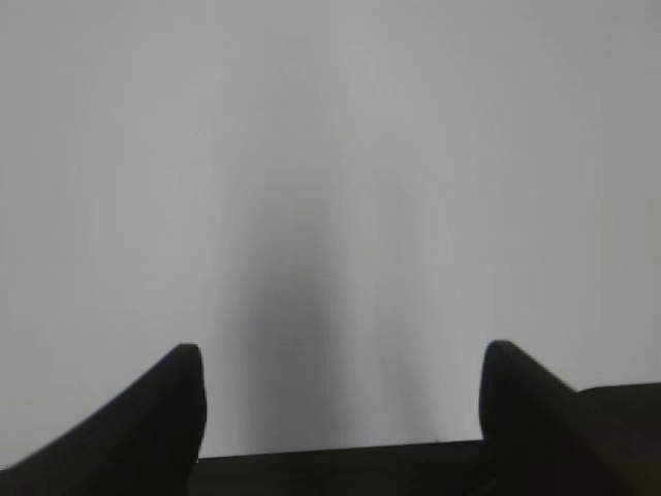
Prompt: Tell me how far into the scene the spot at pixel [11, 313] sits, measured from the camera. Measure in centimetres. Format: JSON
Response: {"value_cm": 34}

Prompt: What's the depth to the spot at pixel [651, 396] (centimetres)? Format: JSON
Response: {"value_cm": 29}

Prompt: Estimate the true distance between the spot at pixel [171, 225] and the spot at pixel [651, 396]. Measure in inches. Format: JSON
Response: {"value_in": 12}

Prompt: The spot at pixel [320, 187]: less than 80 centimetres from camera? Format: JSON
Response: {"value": true}

